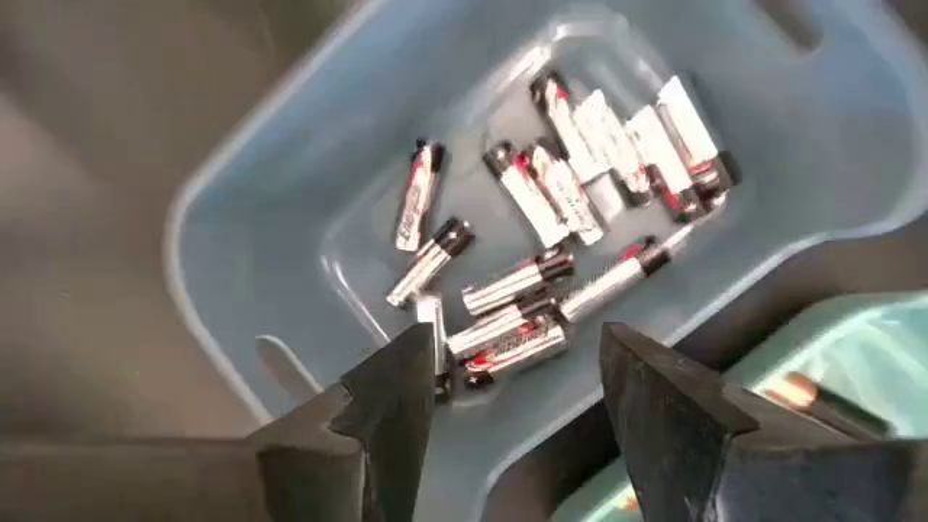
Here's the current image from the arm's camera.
L/R offset to the silvery batteries at 553,276 (cm; count right as positive) = 2.4
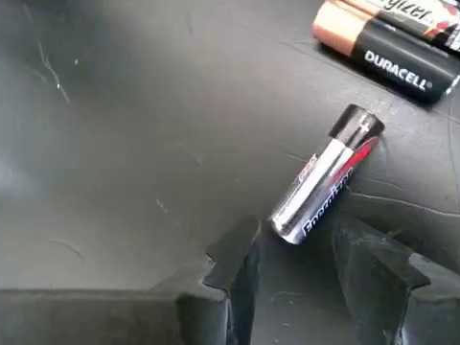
L/R offset to the black-and-copper Duracell battery at 388,48 (cm; use signs: + is right) = 2.8
